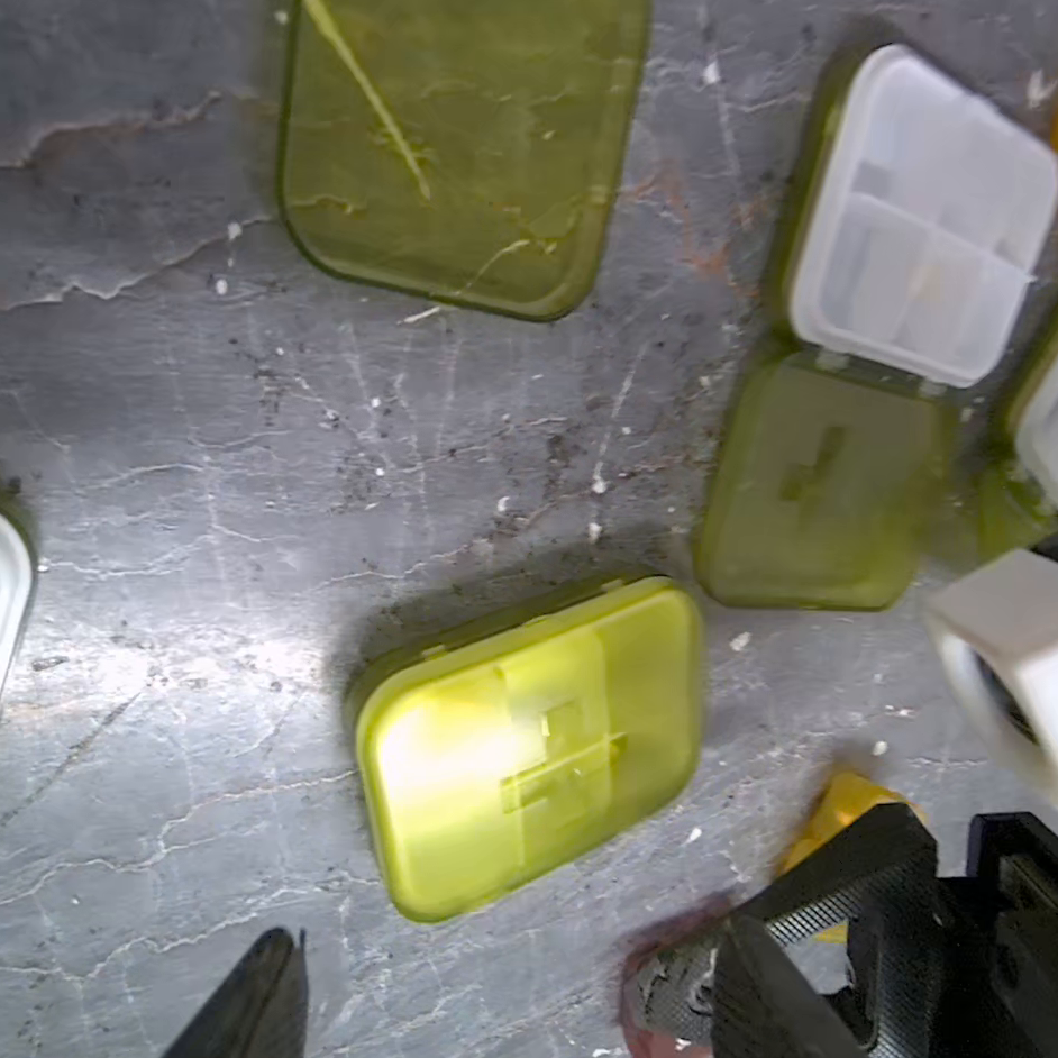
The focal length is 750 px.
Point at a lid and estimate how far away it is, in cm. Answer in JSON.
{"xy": [470, 25], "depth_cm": 14.3}
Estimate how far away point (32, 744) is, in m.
0.152
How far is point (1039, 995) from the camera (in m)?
0.145
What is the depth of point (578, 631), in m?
0.187
